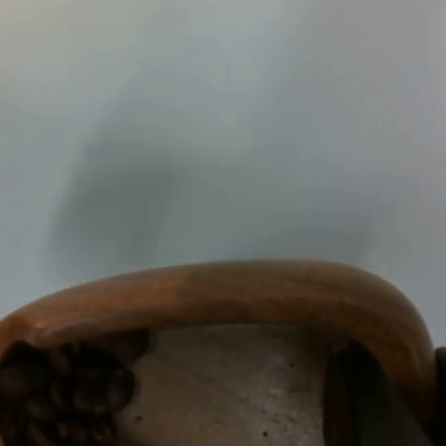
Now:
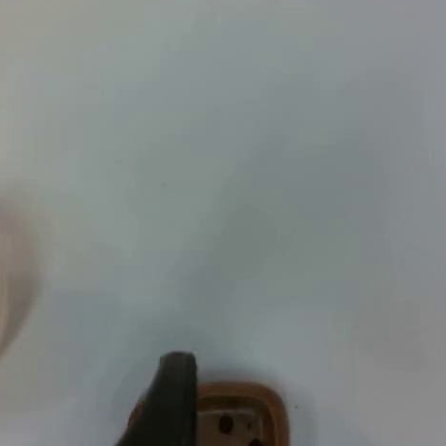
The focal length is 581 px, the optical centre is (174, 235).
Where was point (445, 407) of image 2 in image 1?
out of view
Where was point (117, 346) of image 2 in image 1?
[6, 219]
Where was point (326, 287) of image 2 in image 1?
[434, 64]
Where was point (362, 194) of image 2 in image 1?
out of view
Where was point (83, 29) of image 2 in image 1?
out of view
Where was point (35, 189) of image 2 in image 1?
out of view
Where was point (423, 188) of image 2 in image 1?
out of view
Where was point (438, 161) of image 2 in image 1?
out of view
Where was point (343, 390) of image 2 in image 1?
out of view
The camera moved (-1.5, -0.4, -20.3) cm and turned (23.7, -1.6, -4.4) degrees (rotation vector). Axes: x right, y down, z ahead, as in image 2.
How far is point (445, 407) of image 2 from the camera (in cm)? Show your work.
In image 1: out of view, so can't triangulate
Depth by eye: about 35.4 cm
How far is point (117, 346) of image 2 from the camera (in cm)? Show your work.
In image 1: (6, 219)
Lens distortion: small
Corrected for the turn = (6, 219) rotated by (-23.7, 1.6, 4.4) degrees = (4, 456)
Parallax in x = 4 - 117 = -113 px
Pixels from centre = 4 - 174 = -170 px
Depth = (focal length * move right - pixels from centre * move ahead) / parallax = (581 * (-1.5) - (-170) * (-20.3)) / (-113) = (-871.5 - 3451) / (-113) = -4322.5 / (-113) = 38.3 cm
